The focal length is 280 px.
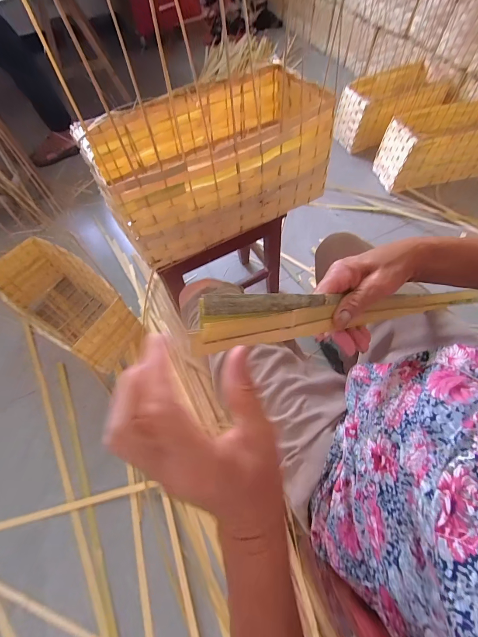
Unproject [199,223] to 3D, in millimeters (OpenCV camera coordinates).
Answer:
(-74, -181, 539)

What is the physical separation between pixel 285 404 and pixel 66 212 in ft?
4.677

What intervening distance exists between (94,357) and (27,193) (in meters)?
0.927

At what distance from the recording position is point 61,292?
3.400 ft

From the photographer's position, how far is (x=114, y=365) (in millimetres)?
856

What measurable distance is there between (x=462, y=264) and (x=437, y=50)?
1.473m

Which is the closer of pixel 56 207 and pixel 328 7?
pixel 56 207

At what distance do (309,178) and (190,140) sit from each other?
263 mm

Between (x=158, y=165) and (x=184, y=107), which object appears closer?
(x=184, y=107)

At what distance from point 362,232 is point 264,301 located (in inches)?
39.88

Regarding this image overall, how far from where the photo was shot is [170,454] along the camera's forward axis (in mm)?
159

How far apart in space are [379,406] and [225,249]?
0.451m

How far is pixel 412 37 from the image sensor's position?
1.255 m

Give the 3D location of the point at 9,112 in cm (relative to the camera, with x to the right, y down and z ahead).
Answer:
(-104.3, -93.5, 128.7)

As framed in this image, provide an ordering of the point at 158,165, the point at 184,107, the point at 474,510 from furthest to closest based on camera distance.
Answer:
the point at 158,165 > the point at 184,107 > the point at 474,510

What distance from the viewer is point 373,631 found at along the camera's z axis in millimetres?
292

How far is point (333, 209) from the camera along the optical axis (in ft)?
3.757

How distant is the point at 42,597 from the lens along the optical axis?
0.649 m

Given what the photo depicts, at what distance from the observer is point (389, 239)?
105.3 centimetres

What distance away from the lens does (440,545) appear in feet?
0.584

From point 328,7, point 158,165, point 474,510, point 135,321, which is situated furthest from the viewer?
point 328,7

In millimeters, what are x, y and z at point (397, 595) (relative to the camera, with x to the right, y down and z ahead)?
(133, 233, 238)

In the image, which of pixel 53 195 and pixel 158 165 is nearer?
pixel 158 165
